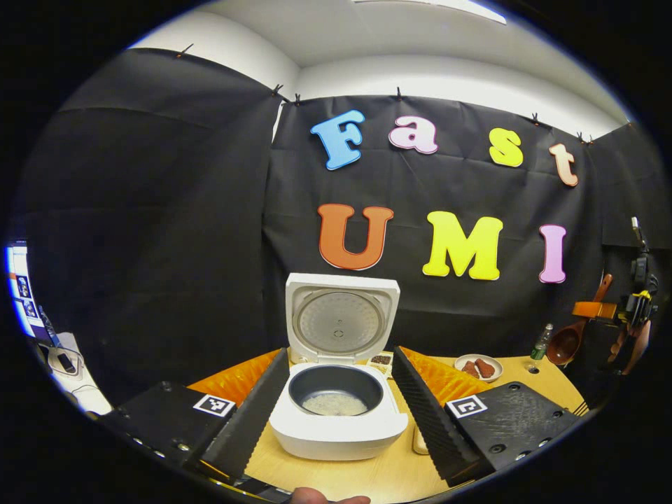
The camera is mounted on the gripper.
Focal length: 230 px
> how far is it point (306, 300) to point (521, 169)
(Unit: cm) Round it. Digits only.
100
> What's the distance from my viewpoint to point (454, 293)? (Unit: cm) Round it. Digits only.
75
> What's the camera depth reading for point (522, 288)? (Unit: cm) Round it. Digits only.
66
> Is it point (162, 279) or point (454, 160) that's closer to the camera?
point (162, 279)
